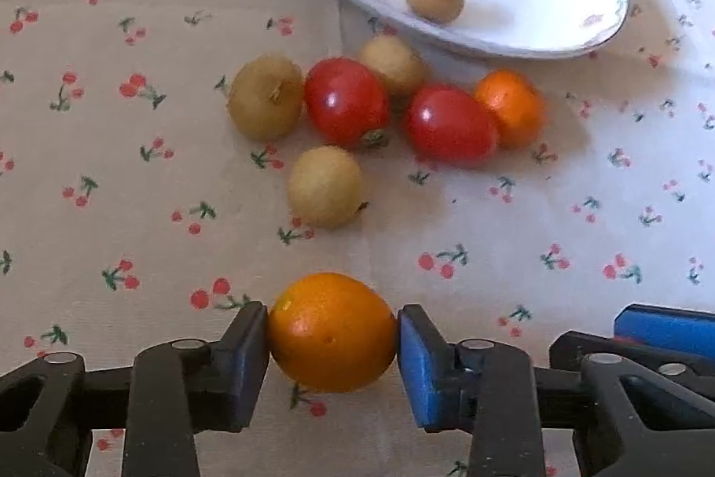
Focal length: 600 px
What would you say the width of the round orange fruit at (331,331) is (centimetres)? 3.3 cm.
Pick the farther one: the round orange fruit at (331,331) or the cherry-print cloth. The cherry-print cloth.
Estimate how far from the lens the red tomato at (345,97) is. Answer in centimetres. 20.5 cm.
